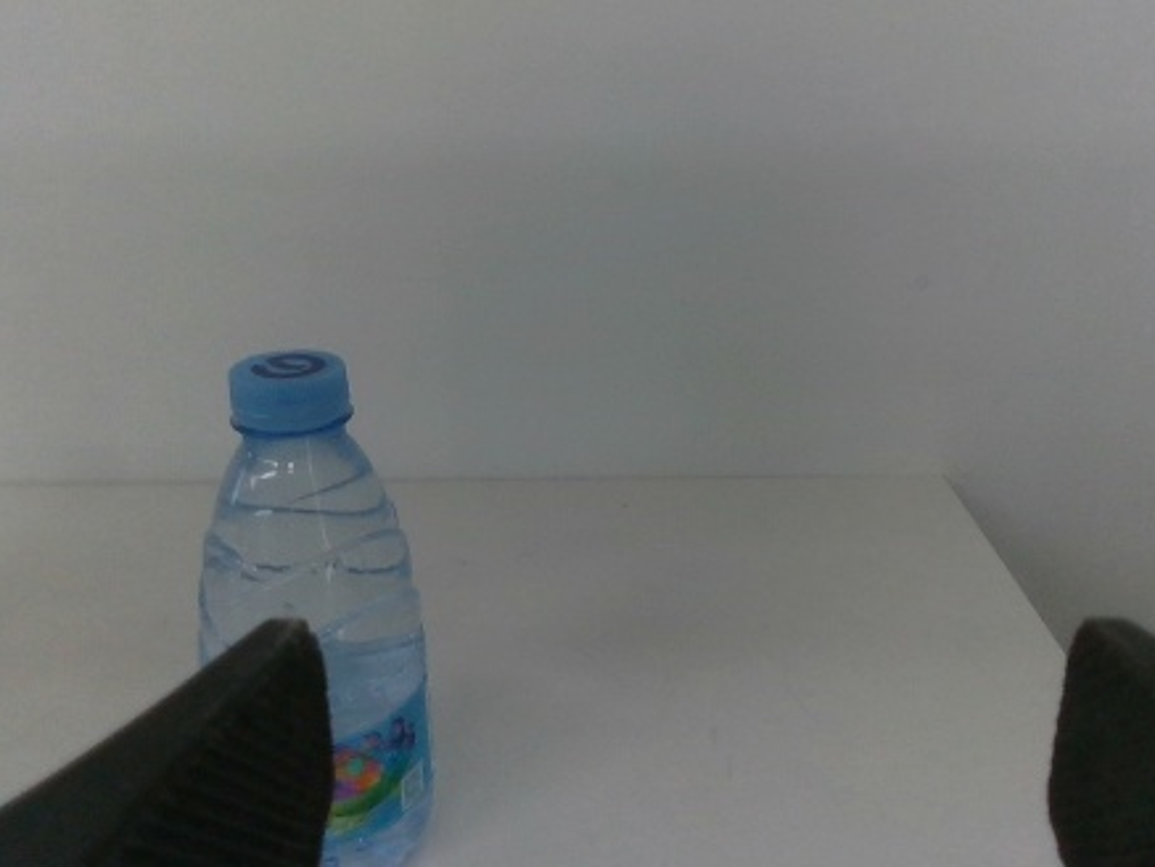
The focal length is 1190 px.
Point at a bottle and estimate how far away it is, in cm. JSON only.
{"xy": [305, 545], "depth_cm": 32.3}
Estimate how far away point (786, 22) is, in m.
0.567
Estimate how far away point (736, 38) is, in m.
0.569
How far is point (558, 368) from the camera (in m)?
0.627
